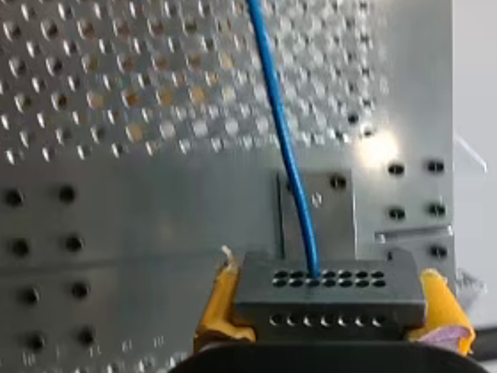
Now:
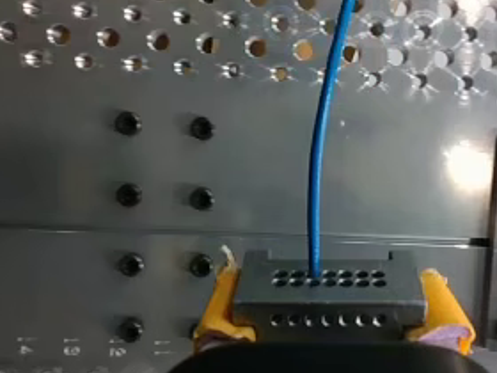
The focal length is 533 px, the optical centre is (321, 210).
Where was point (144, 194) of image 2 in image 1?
[32, 245]
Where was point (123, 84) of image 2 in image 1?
[5, 171]
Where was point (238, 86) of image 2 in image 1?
[90, 162]
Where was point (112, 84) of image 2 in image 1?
out of view
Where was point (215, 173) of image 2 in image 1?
[82, 223]
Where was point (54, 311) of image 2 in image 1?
out of view
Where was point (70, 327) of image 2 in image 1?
out of view
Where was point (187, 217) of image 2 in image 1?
[66, 257]
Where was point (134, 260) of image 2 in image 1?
[31, 292]
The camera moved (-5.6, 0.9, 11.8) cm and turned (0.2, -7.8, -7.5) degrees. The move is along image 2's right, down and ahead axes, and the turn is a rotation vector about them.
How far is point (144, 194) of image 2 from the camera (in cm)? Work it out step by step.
Match in image 1: (32, 245)
Lens distortion: small
Corrected for the turn = (32, 245) rotated by (-0.2, 7.8, 7.5) degrees = (118, 214)
Shift in x = 118 - 144 = -26 px
Pixels from centre = 118 - 321 = -203 px
Depth = (focal length × move right - pixels from centre × move ahead) / shift = (533 × (-5.6) - (-203) × 11.8) / (-26) = (-2984.8 - (-2395.4)) / (-26) = -589.4 / (-26) = 22.7 cm
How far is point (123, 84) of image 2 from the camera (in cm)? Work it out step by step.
Match in image 1: (5, 171)
Lens distortion: small
Corrected for the turn = (5, 171) rotated by (-0.2, 7.8, 7.5) degrees = (103, 142)
Shift in y = 142 - 84 = 58 px
Pixels from centre = 142 - 210 = -68 px
Depth = (focal length × move down - pixels from centre × move ahead) / shift = (533 × 0.9 - (-68) × 11.8) / 58 = (479.7 - (-802.4)) / 58 = 1282.1 / 58 = 22.1 cm
